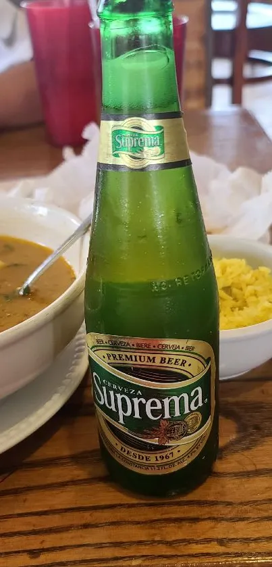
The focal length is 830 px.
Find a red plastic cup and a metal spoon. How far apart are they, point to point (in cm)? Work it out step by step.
Red plastic cup: at (179, 49), depth: about 69.5 cm
Metal spoon: at (55, 256), depth: about 50.5 cm
Offset in the image plane: about 19.9 cm
Depth offset = 69.5 - 50.5 = 19.0 cm
Distance = sqrt(offset in the image plane^2 + depth offset^2) = sqrt(19.9^2 + 19.0^2) = 27.5 cm
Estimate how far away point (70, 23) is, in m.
0.786
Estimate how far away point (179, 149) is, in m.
0.398
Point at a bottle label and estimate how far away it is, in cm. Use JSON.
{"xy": [152, 399], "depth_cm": 40.4}
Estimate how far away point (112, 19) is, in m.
0.377
